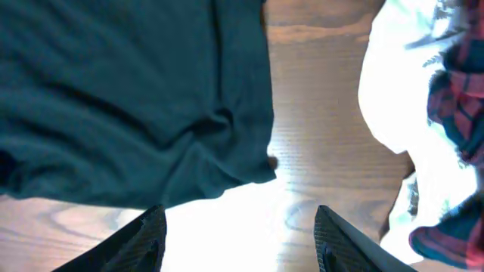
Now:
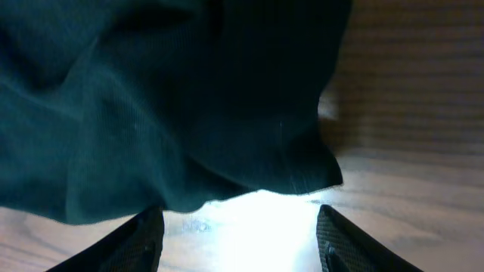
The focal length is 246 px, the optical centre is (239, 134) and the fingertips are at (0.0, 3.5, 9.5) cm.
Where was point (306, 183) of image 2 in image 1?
[264, 178]
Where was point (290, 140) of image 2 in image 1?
[258, 164]
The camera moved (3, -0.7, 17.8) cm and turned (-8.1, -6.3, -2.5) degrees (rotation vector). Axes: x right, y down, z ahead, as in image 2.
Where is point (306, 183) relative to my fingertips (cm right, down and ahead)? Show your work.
In image 1: (264, 178)
Lens distortion: small
Without the rotation = (264, 178) rotated by (8.1, 6.3, 2.5) degrees = (290, 145)
Shift in y = 145 - 183 = -38 px
Pixels from centre = 145 - 134 = 11 px
Depth = (focal length * move down - pixels from centre * move ahead) / shift = (246 * (-0.7) - 11 * 17.8) / (-38) = (-172.2 - 195.8) / (-38) = -368 / (-38) = 9.7 cm
Right of the camera = (x - centre x) * depth / focal length = (306 - 239) * 9.7 / 246 = 2.6 cm
Down from the camera = (y - centre y) * depth / focal length = (183 - 134) * 9.7 / 246 = 1.9 cm
Offset = (right, down, depth) - fingertips = (2.6, 1.9, 9.7) - (0.0, 3.5, 9.5) = (2.6, -1.6, 0.2) cm
Is that point where the fingertips would close? maybe
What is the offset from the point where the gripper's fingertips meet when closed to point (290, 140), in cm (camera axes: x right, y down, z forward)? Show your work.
In image 1: (258, 164)
Lens distortion: small
Without the rotation = (258, 164) rotated by (8.1, 6.3, 2.5) degrees = (285, 131)
Shift in y = 131 - 140 = -9 px, too small to triangulate
Depth by eye: about 9.4 cm
Right of the camera = (x - centre x) * depth / focal length = (290 - 239) * 9.4 / 246 = 1.9 cm
Down from the camera = (y - centre y) * depth / focal length = (140 - 134) * 9.4 / 246 = 0.2 cm
Offset = (right, down, depth) - fingertips = (1.9, 0.2, 9.4) - (0.0, 3.5, 9.5) = (1.9, -3.3, -0.1) cm
Is that point where the fingertips would close? no
